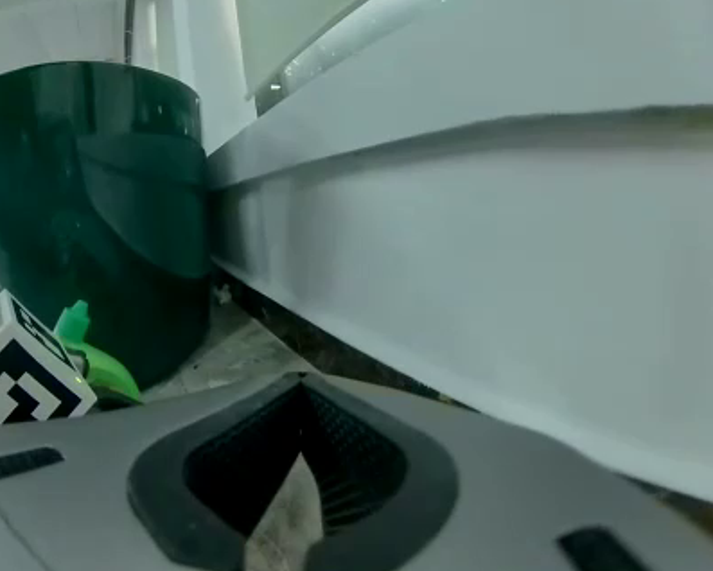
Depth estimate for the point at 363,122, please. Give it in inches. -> about 8.9 in
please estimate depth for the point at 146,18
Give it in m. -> about 1.272 m
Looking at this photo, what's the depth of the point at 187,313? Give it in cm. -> about 45.1 cm
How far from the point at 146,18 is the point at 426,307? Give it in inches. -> about 128.4 in
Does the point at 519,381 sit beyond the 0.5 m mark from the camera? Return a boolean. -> false
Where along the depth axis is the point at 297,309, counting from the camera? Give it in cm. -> about 45.6 cm
